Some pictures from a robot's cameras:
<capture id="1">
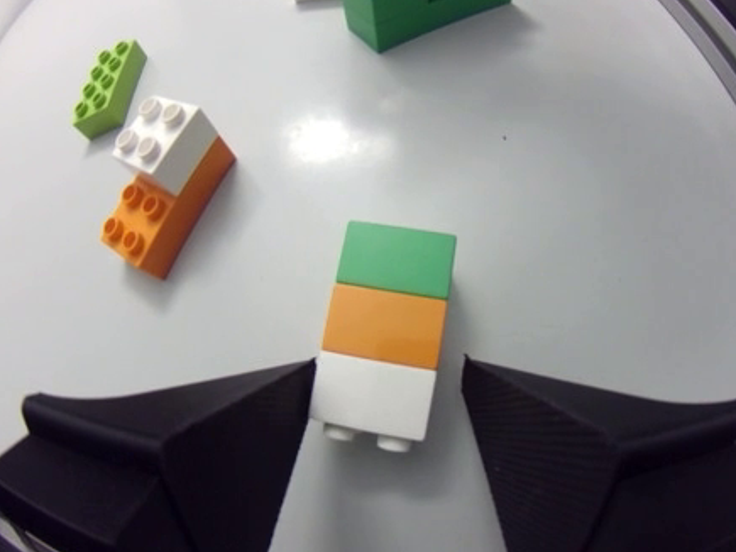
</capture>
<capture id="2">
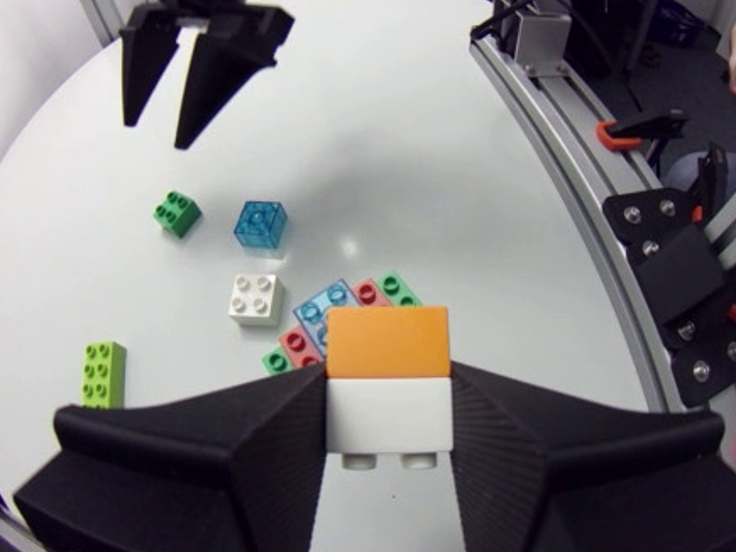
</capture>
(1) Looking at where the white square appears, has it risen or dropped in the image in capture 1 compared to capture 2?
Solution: risen
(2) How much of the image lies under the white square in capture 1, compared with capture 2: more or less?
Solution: more
